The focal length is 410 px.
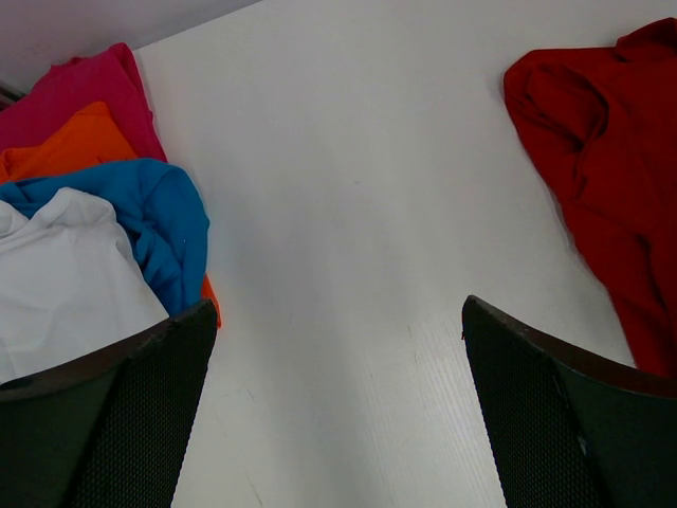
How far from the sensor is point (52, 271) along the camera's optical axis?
34.5cm

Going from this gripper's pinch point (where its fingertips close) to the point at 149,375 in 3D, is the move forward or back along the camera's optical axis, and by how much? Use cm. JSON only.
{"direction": "back", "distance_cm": 5.0}

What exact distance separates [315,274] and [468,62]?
0.858ft

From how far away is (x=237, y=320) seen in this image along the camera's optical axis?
0.416m

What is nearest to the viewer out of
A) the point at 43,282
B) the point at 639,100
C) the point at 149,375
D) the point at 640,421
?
the point at 640,421

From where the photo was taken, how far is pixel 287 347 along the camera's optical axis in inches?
16.06

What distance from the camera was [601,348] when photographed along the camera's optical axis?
14.77 inches

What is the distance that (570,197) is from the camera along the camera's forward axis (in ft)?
1.268

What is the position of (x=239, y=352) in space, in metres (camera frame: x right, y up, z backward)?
(-0.103, -0.096, -0.413)

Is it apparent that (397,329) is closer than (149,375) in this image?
No

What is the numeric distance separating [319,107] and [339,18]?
9.9 centimetres

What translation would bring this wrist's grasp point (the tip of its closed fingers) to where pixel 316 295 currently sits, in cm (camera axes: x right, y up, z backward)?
(-2.3, -2.0, -26.0)

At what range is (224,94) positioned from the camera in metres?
0.438

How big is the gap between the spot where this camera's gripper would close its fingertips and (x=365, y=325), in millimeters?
258

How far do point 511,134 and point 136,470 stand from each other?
41.0 cm

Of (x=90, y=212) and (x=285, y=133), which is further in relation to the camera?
(x=285, y=133)

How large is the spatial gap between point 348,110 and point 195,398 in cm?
35.5

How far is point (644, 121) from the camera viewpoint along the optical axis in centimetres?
37.5

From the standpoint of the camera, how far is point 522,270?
1.278 ft

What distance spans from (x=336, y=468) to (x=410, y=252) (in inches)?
8.61

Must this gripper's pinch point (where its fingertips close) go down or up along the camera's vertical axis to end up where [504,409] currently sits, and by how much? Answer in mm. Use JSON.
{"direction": "down", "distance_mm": 24}

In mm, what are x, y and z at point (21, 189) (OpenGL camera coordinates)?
(-293, 61, -374)

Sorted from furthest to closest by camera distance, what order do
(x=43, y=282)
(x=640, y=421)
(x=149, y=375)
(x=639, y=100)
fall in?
1. (x=639, y=100)
2. (x=43, y=282)
3. (x=149, y=375)
4. (x=640, y=421)

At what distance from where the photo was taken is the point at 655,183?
37.1 centimetres

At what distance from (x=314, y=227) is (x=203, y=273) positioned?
12.0 centimetres

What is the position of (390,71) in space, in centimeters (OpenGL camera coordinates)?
(5.0, 19.0, -42.1)
